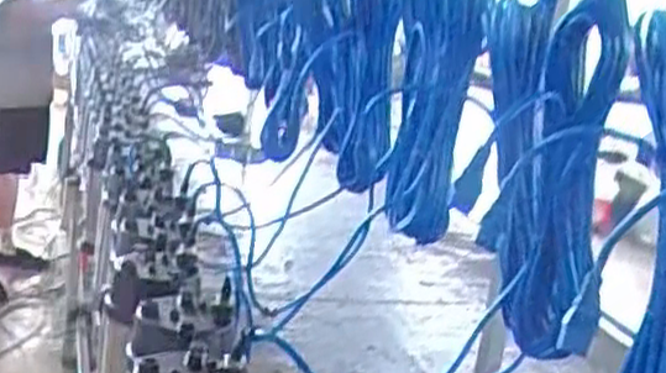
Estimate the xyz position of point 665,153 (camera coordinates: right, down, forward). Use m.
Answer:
(0.253, -0.025, 0.714)

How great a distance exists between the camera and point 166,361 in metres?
0.942

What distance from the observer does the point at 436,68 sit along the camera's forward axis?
45.94 inches

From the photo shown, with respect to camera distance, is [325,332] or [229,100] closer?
[325,332]

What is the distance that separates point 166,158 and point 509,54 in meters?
0.810

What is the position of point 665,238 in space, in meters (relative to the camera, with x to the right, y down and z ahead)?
(0.255, 0.040, 0.723)

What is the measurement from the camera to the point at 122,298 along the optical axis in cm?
121.9

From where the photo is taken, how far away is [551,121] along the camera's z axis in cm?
87.2

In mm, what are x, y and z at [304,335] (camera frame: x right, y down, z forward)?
(-51, 266, 1668)

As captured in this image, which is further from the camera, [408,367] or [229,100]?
[229,100]

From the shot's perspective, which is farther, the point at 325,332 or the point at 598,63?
the point at 325,332

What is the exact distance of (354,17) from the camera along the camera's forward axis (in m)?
1.519

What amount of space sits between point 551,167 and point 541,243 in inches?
3.38

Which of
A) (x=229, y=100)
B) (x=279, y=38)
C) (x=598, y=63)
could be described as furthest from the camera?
(x=229, y=100)

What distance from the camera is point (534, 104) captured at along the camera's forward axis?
0.888 m

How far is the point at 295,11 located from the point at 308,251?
54.8 centimetres

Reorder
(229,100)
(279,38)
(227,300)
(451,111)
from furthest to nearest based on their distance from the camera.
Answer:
1. (229,100)
2. (279,38)
3. (451,111)
4. (227,300)

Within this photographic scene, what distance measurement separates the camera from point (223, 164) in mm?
2568

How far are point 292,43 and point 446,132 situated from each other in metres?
0.596

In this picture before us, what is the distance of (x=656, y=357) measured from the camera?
29.14 inches

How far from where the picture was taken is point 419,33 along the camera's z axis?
1.243m

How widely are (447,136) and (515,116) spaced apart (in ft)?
0.967

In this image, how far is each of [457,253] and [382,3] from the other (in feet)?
3.034
